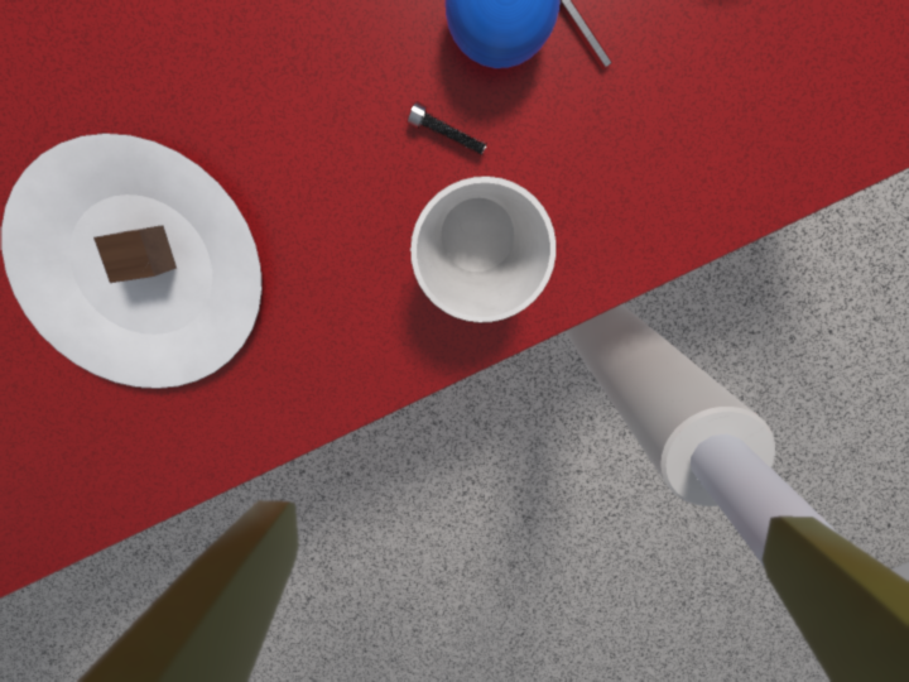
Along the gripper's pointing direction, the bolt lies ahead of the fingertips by 309 millimeters.
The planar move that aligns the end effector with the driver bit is 60 millimeters right and 143 millimeters up.
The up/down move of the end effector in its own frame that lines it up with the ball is 132 millimeters up.
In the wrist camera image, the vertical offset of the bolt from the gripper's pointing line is 86 millimeters up.
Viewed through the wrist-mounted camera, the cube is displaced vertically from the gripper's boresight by 6 millimeters up.
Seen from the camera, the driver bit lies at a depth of 342 millimeters.
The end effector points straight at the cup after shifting 3 millimeters left and 5 millimeters up.
